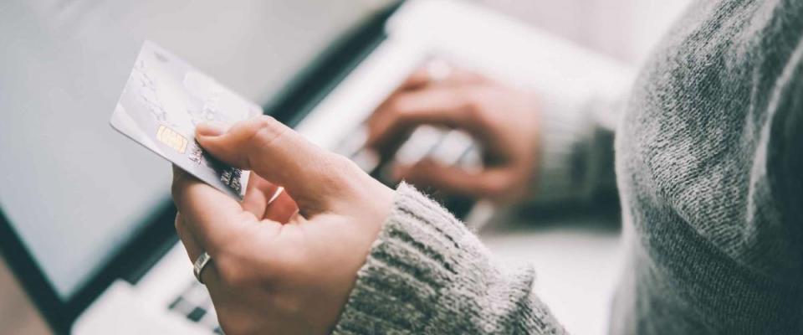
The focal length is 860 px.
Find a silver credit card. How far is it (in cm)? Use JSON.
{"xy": [179, 113], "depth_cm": 39.8}
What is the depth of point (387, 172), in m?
0.565
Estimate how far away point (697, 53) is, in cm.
38.9
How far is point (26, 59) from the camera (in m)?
0.393
